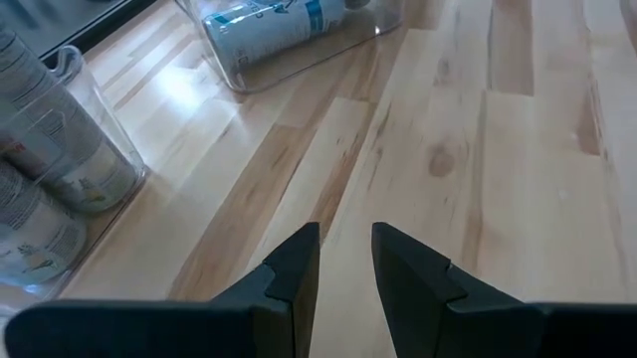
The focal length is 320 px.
**Find the distance between pixel (595, 165) and the camera. I need it in mm. Number only.**
239

**How far is pixel (399, 134) from me, looking through this camera (mm)? Number only.**
279

**Find the depth of pixel (79, 21). I need it in mm. Number only.**
466

**How much more remote from the camera is pixel (168, 187) than pixel (356, 259) (mm)? Number only.**
56

**Which object has the greater depth, pixel (521, 128) or pixel (49, 221)?**
pixel (521, 128)

